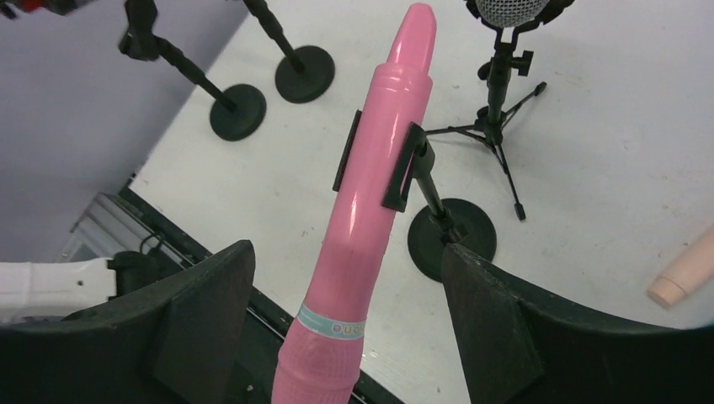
Suppose a leash fixed at the camera lets a toy go as far as the glossy pink plastic microphone near (321,351) at most. Could the toy get to the tripod near (494,71)?
Answer:
no
Viewing this photo the right way up, on which side of the tripod near (494,71) does the glossy pink plastic microphone near (321,351) appear: left or right?
Answer:
left
To drag the tripod near (494,71) away from the glossy pink plastic microphone near (321,351), should I pull it rightward in the picture?
Answer:
yes
If the rule is 'grab the glossy pink plastic microphone near (321,351) unless it is closer to the camera than the tripod near (494,71)', should the glossy pink plastic microphone near (321,351) be grabbed?
Answer:
no
